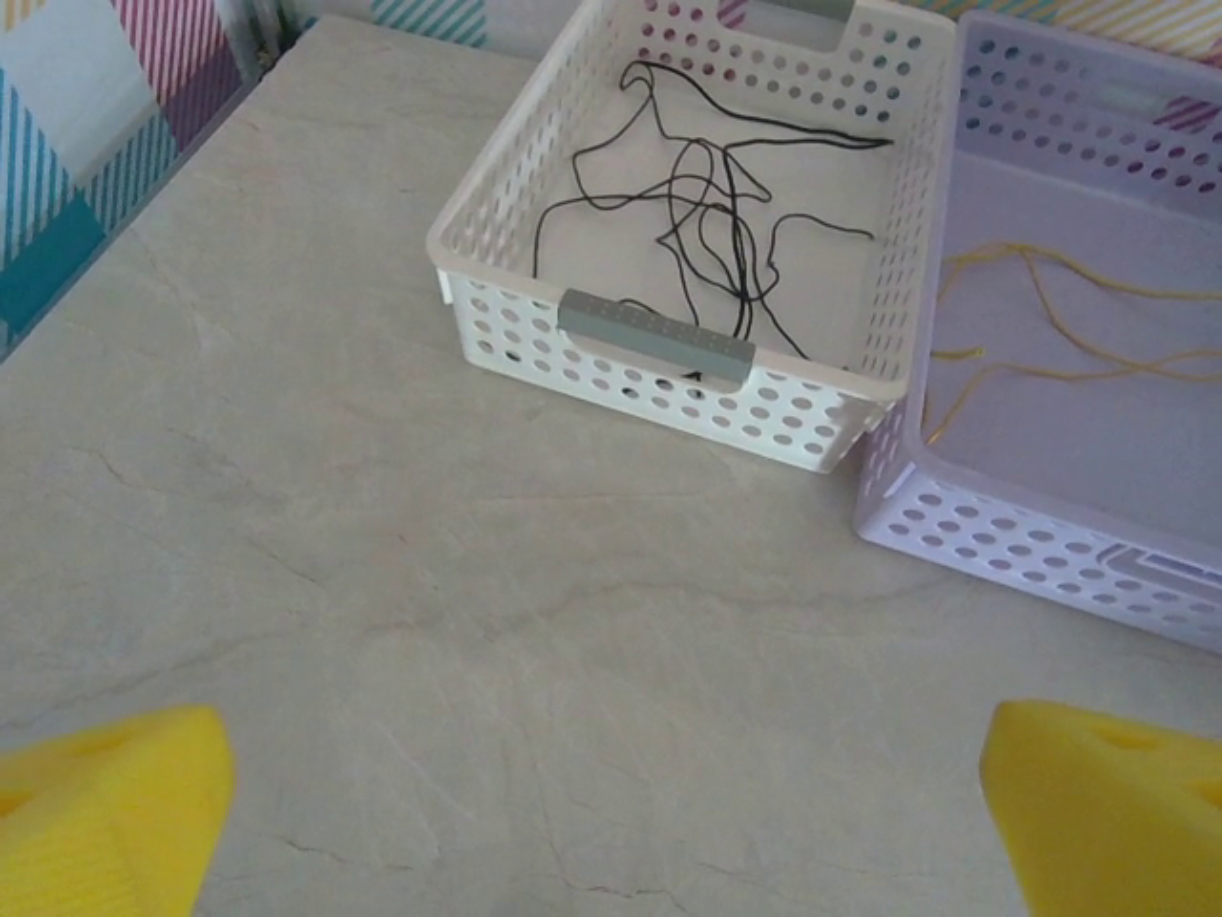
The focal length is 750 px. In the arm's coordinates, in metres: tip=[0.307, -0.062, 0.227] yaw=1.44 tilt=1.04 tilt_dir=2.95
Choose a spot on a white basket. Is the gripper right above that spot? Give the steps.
White basket: pixel (795, 409)
Where the gripper would land: (541, 880)
Gap right in the image: about 0.098 m
Gap up in the image: about 0.172 m
Image right, in the arm's axes = (cos(yaw), sin(yaw)) = (cos(1.44), sin(1.44)) = (0.130, 0.991)
Image up, in the arm's axes = (-sin(yaw), cos(yaw)) = (-0.991, 0.130)
Move = gap right * image right + gap up * image up = 0.098 * (0.130, 0.991) + 0.172 * (-0.991, 0.130) = (-0.158, 0.119) m
Goal = tip + move = (0.307, -0.062) + (-0.158, 0.119) = (0.149, 0.057) m
Length of the move = sqrt((-0.158)^2 + 0.119^2) = 0.198 m
Lined up (within 0.02 m)? 0.198 >= 0.02, so no
